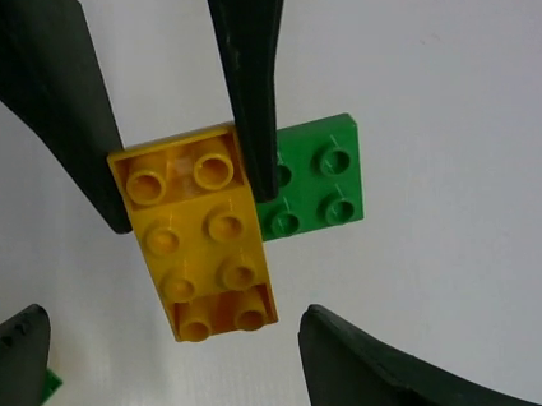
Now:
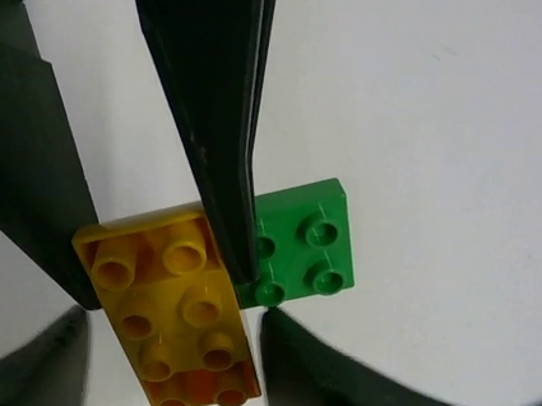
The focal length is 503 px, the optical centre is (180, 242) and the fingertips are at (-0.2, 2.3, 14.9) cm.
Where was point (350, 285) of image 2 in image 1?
[359, 217]
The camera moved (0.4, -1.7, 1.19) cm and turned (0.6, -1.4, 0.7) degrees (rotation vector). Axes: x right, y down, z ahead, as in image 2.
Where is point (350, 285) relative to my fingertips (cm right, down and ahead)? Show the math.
Match in image 1: (359, 217)
Lens distortion: small
With the camera's turn undone = (359, 217) rotated by (-0.6, 1.4, -0.7) degrees = (373, 220)
Disparity in y = 220 − 285 = -65 px
Pixels from centre = 220 − 242 = -22 px
Depth = (focal length × move down − pixels from centre × move ahead) ÷ disparity = (503 × (-1.7) − (-22) × 1.19) ÷ (-65) = (-855.1 − (-26.18)) ÷ (-65) = -828.92 ÷ (-65) = 12.8 cm
Right of the camera = (x − centre x) × depth ÷ focal length = (350 − 180) × 12.8 ÷ 503 = 4.3 cm
Down from the camera = (y − centre y) × depth ÷ focal length = (285 − 242) × 12.8 ÷ 503 = 1.1 cm
From the fingertips = (right, down, depth) − fingertips = (4.3, 1.1, 12.8) − (-0.2, 2.3, 14.9) = (4.5, -1.2, -2.1) cm
If I closed now, would that point be between the fingertips? no
